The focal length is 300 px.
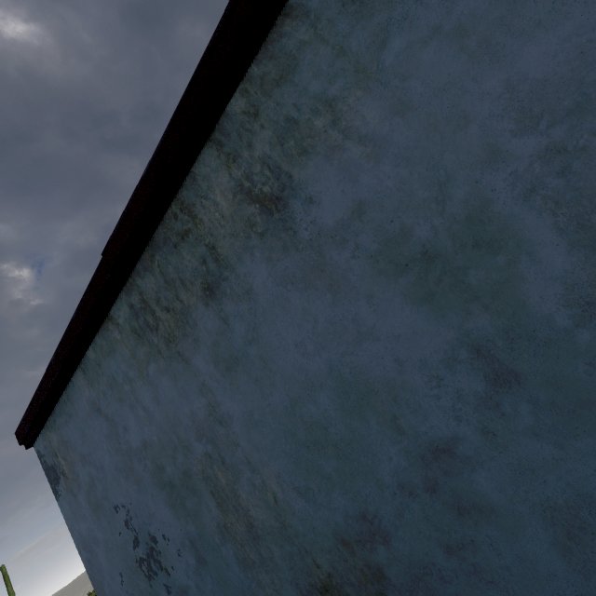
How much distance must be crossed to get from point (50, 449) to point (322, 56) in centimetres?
453

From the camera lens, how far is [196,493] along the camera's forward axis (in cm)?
221

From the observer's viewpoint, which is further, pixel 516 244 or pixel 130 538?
pixel 130 538

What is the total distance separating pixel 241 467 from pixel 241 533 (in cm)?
47

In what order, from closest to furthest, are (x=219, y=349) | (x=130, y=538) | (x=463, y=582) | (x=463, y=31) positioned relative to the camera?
(x=463, y=31) < (x=463, y=582) < (x=219, y=349) < (x=130, y=538)

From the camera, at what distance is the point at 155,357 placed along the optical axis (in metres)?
2.31

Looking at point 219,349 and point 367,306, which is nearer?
point 367,306

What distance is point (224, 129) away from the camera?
5.92 ft

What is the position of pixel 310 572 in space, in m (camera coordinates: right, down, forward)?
(0.07, 1.63, 1.77)

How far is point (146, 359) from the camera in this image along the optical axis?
237 cm

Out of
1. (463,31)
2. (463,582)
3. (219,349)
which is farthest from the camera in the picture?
(219,349)

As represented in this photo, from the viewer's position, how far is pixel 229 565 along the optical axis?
210cm

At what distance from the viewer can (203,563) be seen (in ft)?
7.34

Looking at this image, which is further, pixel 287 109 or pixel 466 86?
pixel 287 109

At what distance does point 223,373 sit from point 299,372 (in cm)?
59

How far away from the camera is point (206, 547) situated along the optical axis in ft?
7.24

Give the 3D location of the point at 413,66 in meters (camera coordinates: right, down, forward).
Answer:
(0.50, -1.00, 1.28)

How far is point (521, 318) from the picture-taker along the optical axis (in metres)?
1.17

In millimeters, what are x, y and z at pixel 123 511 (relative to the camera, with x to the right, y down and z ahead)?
(-1599, 1957, 2729)

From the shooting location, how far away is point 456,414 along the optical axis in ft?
4.32

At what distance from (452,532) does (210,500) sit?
1.59m

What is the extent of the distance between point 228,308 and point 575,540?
1.90 metres

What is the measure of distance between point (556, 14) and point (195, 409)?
2676mm
